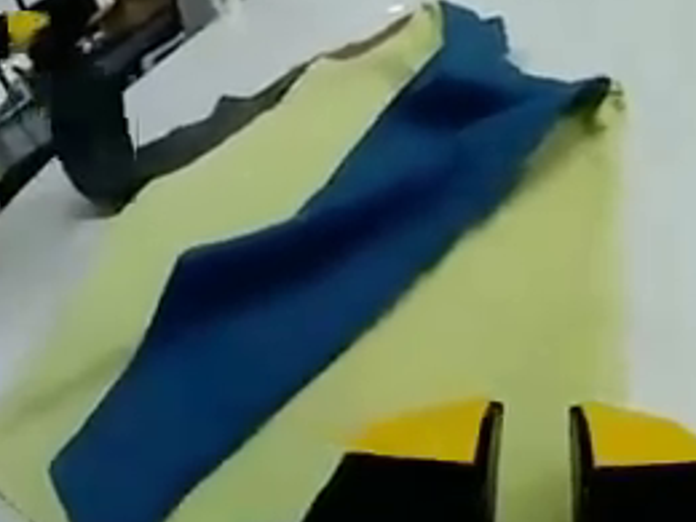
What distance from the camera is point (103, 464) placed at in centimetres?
22.1

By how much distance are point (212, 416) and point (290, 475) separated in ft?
0.15

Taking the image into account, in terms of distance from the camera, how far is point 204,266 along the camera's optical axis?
0.846 feet

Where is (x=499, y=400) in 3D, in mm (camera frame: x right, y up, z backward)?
(43, -43, -163)

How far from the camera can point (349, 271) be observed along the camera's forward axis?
0.23 metres

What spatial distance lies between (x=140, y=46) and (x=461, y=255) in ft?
8.09

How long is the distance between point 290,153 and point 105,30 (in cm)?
244.2

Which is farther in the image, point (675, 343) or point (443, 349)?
point (443, 349)

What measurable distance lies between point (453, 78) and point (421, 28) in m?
0.10

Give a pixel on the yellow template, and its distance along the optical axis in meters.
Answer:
(523, 333), 0.177 meters

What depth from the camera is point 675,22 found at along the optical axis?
10.92 inches

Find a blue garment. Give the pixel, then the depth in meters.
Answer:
[319, 250], 0.244 meters

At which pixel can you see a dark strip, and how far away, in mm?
(97, 143), 444 mm

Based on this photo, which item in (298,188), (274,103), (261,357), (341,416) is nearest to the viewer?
(341,416)

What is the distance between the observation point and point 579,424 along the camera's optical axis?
97mm

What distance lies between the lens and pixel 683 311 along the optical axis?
0.494ft

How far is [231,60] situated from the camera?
0.72 m

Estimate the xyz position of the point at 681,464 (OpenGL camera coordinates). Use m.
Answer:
(0.052, -0.037, -0.079)

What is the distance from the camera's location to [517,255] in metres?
0.20

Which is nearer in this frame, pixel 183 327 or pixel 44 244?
pixel 183 327
